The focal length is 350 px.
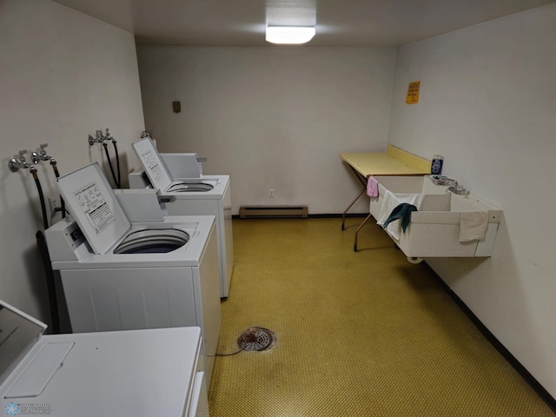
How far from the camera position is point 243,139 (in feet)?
14.0

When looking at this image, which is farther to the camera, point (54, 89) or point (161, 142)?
point (161, 142)

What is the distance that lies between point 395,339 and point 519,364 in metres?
0.70

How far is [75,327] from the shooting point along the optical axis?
157 centimetres

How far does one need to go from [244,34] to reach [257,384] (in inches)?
109

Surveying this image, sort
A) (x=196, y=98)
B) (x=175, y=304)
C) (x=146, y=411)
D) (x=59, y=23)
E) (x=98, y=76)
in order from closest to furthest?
(x=146, y=411)
(x=175, y=304)
(x=59, y=23)
(x=98, y=76)
(x=196, y=98)

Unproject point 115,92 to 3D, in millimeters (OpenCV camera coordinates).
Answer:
(-1214, -869, 2619)

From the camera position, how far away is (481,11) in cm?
204

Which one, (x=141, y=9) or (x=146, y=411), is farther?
(x=141, y=9)

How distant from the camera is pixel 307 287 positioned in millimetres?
2938

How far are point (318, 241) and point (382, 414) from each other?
7.21 ft

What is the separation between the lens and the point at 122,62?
277 cm

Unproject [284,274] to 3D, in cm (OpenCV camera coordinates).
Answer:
(6, 60, 315)

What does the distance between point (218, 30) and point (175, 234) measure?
188 centimetres

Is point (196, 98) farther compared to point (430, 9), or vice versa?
point (196, 98)

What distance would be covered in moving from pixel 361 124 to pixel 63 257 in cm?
359

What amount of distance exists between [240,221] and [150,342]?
131 inches

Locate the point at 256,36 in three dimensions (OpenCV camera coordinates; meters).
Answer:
(-0.19, -1.57, 3.18)

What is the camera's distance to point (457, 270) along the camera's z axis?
2701 mm

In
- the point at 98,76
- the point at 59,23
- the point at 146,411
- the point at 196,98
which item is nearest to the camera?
the point at 146,411

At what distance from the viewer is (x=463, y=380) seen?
199 cm

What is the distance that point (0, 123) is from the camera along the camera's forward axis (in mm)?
1422

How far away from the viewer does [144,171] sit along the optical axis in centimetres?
263
